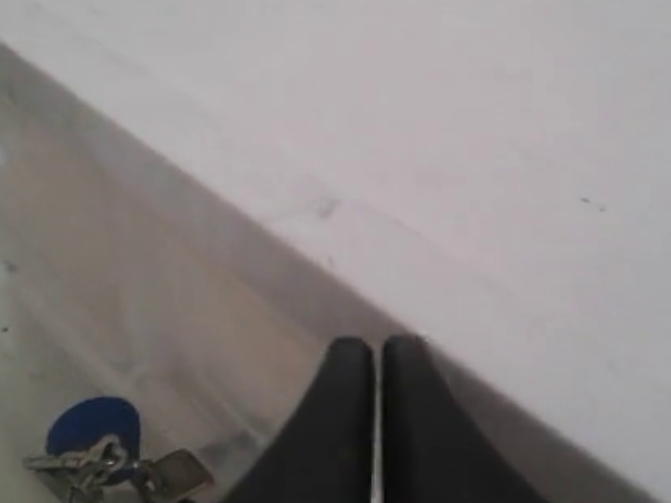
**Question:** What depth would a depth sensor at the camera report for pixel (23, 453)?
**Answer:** 16.0 inches

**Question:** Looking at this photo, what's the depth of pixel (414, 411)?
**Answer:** 3.7 inches

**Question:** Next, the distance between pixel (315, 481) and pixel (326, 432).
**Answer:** 0.4 inches

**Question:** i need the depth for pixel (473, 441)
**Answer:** 3.4 inches

